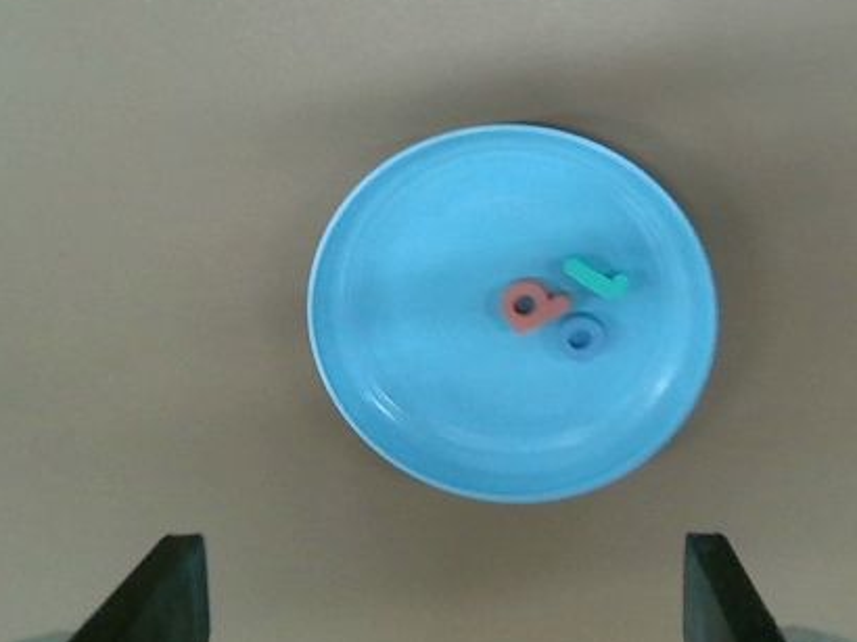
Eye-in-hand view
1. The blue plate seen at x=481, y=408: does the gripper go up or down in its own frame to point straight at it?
Down.
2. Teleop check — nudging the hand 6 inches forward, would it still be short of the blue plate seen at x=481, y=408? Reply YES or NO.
YES.
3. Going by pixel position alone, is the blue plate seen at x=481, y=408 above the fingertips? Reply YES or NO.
YES.
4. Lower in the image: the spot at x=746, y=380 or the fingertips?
The fingertips.
